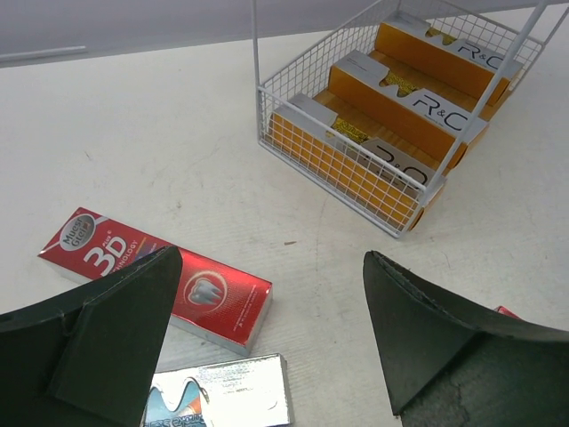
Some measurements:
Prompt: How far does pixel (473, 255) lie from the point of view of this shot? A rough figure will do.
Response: Close to 35 cm.

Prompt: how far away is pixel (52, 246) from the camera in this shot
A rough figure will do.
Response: 30 cm, roughly.

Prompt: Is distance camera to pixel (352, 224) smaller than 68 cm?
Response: yes

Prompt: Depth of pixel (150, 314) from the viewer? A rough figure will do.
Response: Approximately 12 cm.

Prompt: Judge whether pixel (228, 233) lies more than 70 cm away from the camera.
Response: no

